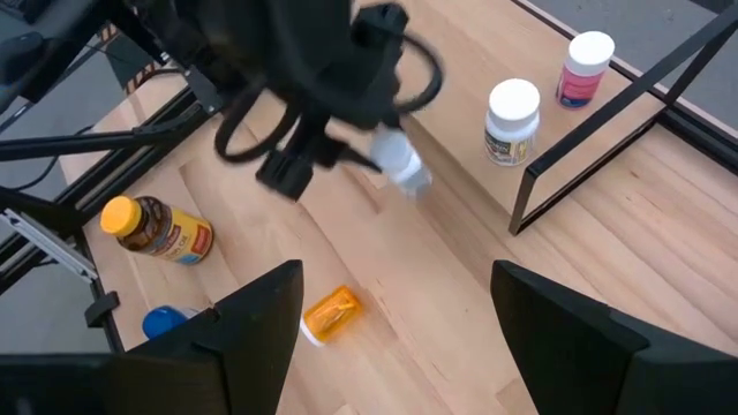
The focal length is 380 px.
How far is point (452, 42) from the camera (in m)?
0.488
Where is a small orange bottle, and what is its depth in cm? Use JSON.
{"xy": [337, 310], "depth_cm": 43.1}
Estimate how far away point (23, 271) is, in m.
0.641
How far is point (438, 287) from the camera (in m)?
0.439
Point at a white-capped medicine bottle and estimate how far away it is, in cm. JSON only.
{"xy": [513, 114], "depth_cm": 33.3}
